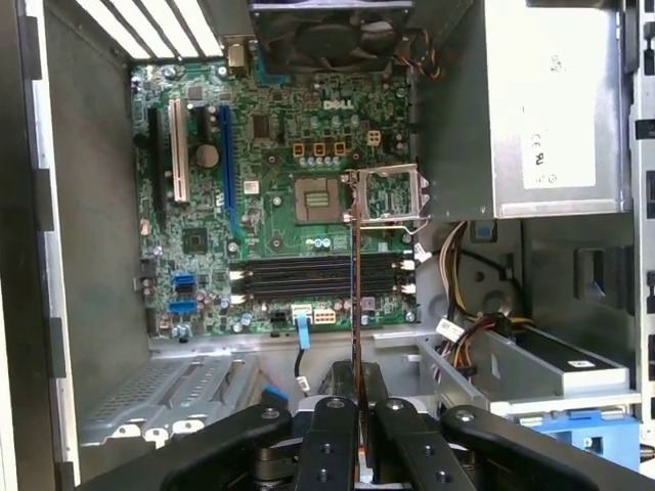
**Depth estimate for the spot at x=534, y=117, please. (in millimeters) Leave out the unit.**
227

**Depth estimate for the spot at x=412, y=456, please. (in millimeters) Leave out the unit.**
86

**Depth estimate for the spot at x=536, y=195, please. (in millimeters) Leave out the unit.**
229

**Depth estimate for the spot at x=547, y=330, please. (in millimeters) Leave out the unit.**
343

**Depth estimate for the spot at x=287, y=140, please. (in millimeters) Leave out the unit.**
360

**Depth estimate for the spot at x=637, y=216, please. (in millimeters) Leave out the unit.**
225

